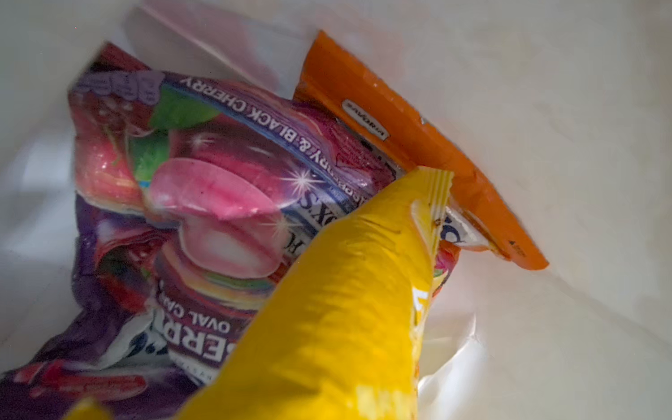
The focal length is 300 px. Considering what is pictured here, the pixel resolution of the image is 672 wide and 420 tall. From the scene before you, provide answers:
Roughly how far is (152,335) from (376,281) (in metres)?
0.12

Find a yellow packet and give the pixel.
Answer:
(324, 327)

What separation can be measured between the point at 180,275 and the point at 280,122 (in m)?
0.08

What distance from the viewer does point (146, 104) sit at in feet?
0.44

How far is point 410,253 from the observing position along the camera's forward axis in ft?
0.32

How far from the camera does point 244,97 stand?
13.2 cm

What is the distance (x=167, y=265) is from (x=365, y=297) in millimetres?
101

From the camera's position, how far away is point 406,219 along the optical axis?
0.345 feet

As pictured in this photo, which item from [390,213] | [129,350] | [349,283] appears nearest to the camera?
[349,283]

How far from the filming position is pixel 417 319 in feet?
0.30

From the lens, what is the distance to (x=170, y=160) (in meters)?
0.13

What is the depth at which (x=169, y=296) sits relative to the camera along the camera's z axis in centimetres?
14.1

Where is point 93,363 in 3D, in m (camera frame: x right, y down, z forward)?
(-0.111, 0.066, 0.146)

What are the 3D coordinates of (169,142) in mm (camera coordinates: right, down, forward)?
(-68, -25, 132)

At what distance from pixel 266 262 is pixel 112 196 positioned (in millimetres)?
83

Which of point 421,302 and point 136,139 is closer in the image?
point 421,302

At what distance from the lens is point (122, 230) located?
158 millimetres
